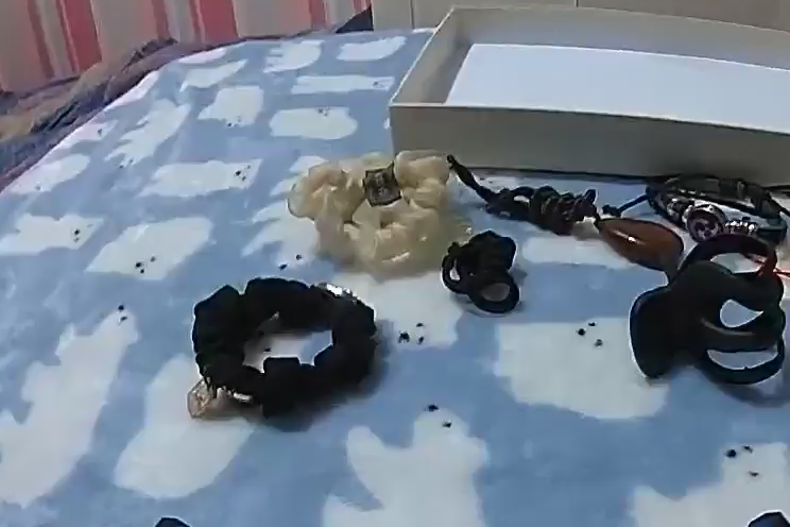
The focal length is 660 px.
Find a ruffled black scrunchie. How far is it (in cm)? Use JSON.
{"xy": [287, 385], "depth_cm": 19.8}
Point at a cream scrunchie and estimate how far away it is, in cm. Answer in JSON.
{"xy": [405, 236], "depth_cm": 25.7}
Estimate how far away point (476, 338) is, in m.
0.234
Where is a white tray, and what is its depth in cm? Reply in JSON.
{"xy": [587, 91], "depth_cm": 41.7}
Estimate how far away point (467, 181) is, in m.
0.298
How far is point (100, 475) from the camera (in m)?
0.186
